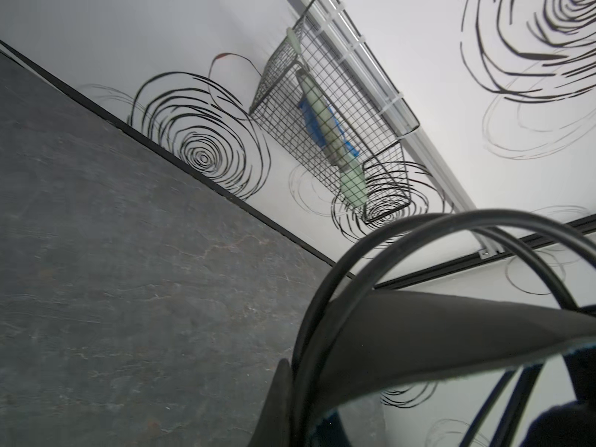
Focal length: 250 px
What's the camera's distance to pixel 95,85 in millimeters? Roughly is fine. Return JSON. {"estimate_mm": 501}
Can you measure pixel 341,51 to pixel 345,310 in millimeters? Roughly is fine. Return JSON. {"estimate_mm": 418}
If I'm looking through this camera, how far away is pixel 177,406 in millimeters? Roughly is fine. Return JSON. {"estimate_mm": 396}
